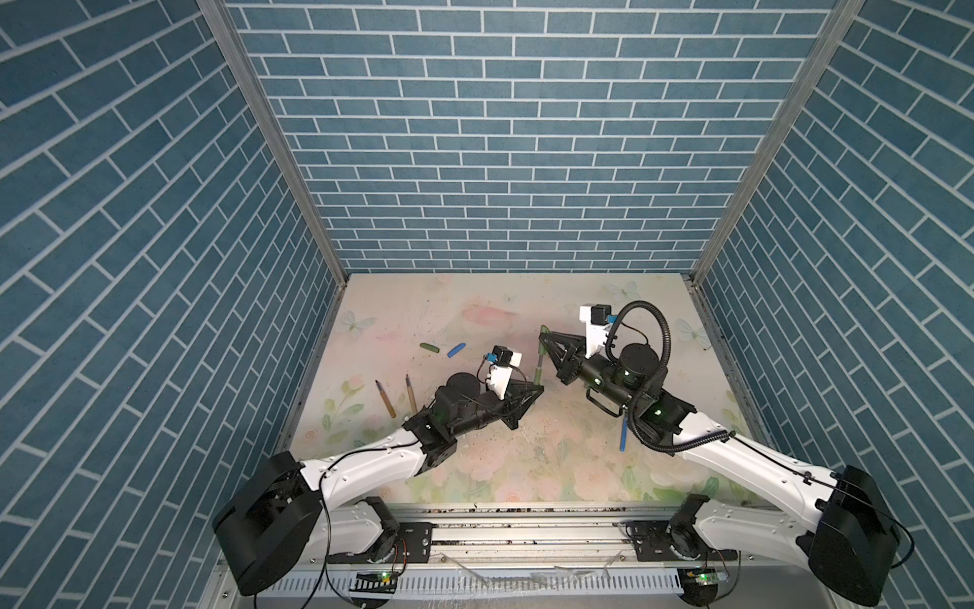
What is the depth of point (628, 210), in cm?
108.3
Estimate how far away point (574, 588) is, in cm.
71.2
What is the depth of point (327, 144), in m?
0.925
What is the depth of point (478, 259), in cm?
122.2
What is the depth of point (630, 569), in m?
0.729
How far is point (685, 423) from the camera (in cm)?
55.8
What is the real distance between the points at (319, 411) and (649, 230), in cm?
105.0
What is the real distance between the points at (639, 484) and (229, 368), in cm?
90.5
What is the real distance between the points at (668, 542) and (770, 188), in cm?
86.5
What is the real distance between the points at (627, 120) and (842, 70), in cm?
41.3
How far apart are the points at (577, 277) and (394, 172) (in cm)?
63.8
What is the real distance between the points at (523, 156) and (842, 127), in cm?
66.1
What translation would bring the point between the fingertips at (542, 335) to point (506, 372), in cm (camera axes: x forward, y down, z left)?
-4.2, 6.4, 6.9
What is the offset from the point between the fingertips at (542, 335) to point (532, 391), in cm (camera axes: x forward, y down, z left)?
0.8, 10.9, 1.8
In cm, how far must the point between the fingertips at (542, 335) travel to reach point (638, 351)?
19.9
